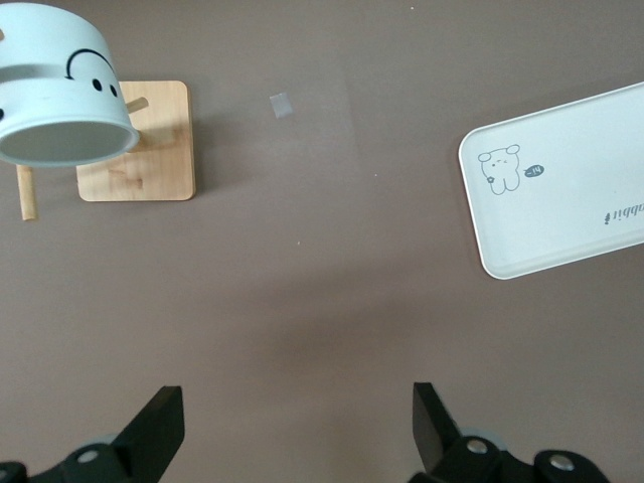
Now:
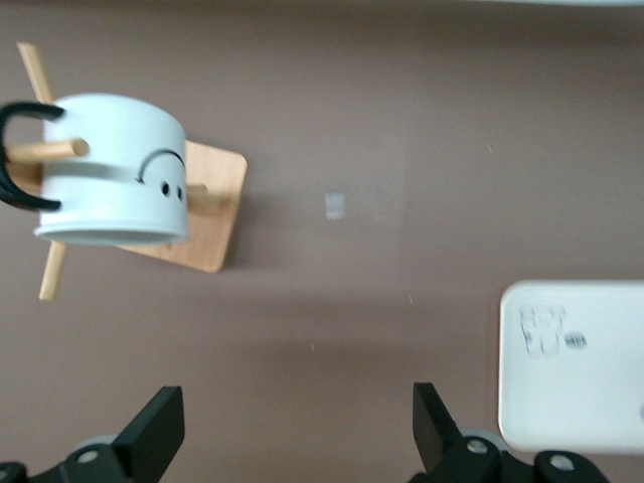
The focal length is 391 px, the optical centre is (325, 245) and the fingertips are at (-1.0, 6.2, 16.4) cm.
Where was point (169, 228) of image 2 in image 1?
[111, 120]
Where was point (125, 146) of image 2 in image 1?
[46, 46]
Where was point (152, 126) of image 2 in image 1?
[67, 26]
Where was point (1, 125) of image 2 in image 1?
out of view
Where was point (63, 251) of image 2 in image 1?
[30, 176]
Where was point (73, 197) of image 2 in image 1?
[11, 101]
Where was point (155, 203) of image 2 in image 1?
[89, 97]
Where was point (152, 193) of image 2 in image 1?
[84, 87]
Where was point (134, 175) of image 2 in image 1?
[63, 73]
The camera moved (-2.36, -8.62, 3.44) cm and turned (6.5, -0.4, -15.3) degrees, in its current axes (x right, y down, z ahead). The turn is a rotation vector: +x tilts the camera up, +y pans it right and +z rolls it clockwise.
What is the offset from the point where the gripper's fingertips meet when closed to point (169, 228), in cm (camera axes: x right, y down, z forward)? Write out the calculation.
Match in image 1: (111, 120)
Lens distortion: small
Without the rotation = (111, 120) rotated by (-6.5, 0.4, 15.3) degrees = (155, 118)
Shift in y = 118 - 228 = -110 px
Pixels from centre = 118 - 245 = -127 px
Depth = (focal length * move down - pixels from centre * move ahead) / shift = (391 * (-8.62) - (-127) * 3.44) / (-110) = (-3370.42 - (-436.88)) / (-110) = -2933.54 / (-110) = 26.7 cm
Right of the camera = (x - centre x) * depth / focal length = (169 - 325) * 26.7 / 391 = -10.7 cm
Down from the camera = (y - centre y) * depth / focal length = (228 - 245) * 26.7 / 391 = -1.2 cm
Offset = (right, down, depth) - fingertips = (-10.7, -1.2, 26.7) - (-1.0, 6.2, 16.4) = (-9.7, -7.4, 10.3) cm
If I closed now, would that point be between the fingertips? no
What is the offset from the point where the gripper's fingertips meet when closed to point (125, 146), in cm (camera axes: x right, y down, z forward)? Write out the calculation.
Match in image 1: (46, 46)
Lens distortion: small
Without the rotation = (46, 46) rotated by (-6.5, 0.4, 15.3) degrees = (119, 39)
Shift in y = 39 - 146 = -107 px
Pixels from centre = 39 - 245 = -206 px
Depth = (focal length * move down - pixels from centre * move ahead) / shift = (391 * (-8.62) - (-206) * 3.44) / (-107) = (-3370.42 - (-708.64)) / (-107) = -2661.78 / (-107) = 24.9 cm
Right of the camera = (x - centre x) * depth / focal length = (125 - 325) * 24.9 / 391 = -12.7 cm
Down from the camera = (y - centre y) * depth / focal length = (146 - 245) * 24.9 / 391 = -6.3 cm
Offset = (right, down, depth) - fingertips = (-12.7, -6.3, 24.9) - (-1.0, 6.2, 16.4) = (-11.7, -12.5, 8.5) cm
If I closed now, would that point be between the fingertips? no
